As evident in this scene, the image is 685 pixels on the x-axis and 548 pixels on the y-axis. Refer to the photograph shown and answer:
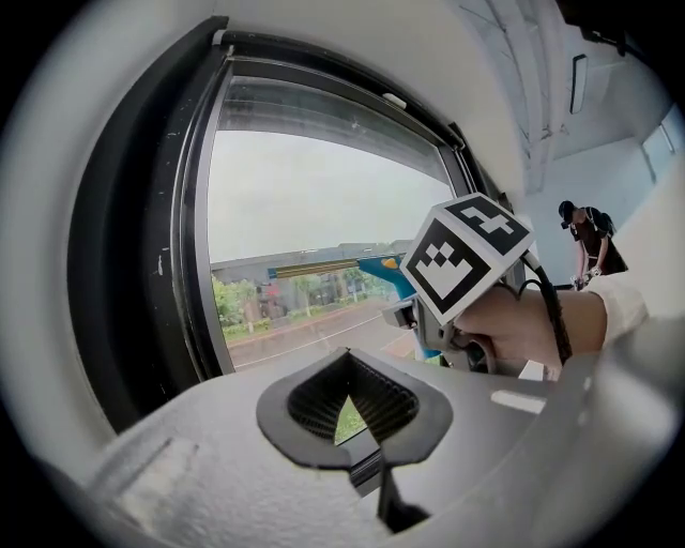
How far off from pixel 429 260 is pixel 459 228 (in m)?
0.031

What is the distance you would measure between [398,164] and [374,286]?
350 millimetres

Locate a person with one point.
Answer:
(588, 234)

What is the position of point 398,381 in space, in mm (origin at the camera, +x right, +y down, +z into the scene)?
(25, 51, 64)

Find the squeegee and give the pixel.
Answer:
(321, 267)

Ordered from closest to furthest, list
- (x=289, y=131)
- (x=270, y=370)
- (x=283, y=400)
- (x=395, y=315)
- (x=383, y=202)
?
(x=283, y=400)
(x=270, y=370)
(x=395, y=315)
(x=289, y=131)
(x=383, y=202)

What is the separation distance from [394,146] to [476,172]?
1.251 ft

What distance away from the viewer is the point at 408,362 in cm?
8.0

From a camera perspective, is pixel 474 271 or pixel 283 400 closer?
pixel 283 400

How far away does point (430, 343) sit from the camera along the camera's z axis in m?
0.125

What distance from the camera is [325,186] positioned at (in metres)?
0.282

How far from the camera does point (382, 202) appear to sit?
351mm

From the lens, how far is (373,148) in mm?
350

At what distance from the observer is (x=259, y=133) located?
8.55 inches

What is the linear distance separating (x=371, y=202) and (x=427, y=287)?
10.76 inches

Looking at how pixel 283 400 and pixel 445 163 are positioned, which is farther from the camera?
pixel 445 163

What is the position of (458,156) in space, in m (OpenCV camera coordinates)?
(0.449, -0.455, 0.485)

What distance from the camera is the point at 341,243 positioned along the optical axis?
0.961 feet

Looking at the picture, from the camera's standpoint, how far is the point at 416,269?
0.403 ft
